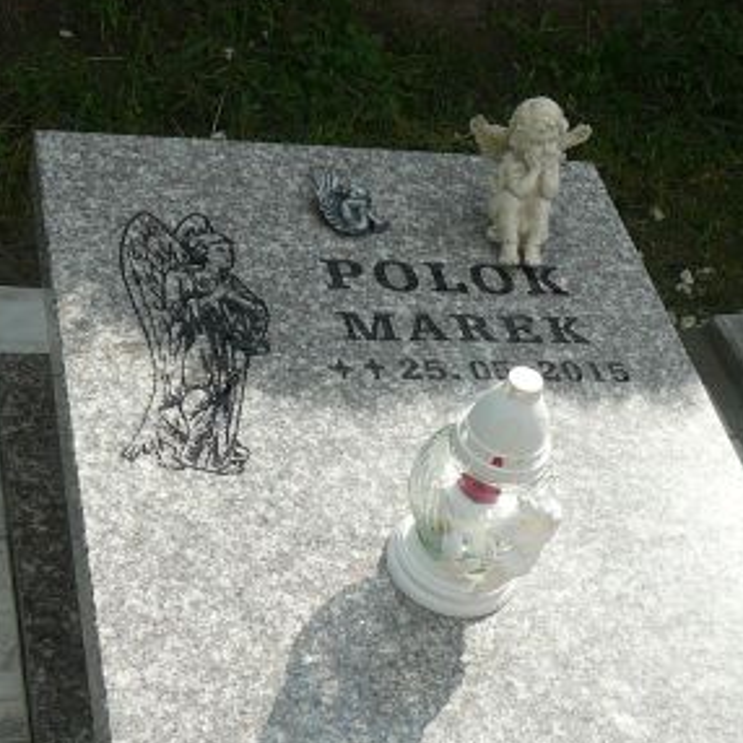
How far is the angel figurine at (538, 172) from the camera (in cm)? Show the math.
Opposite edges: (529, 97), (529, 268)
Actual span ~ 17.4 cm
Span in the image = 268 - 97 = 171 px
Focal length ~ 1680 px
Depth = focal length * actual span / span in the image = 1680 * 17.4 / 171 = 170.9 cm
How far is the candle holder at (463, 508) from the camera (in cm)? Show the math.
Opposite edges: (529, 367), (443, 616)
Actual span ~ 21.0 cm
Span in the image = sqrt((529 - 443)**2 + (616 - 367)**2) = 263 px
Depth = focal length * actual span / span in the image = 1680 * 21.0 / 263 = 134.1 cm
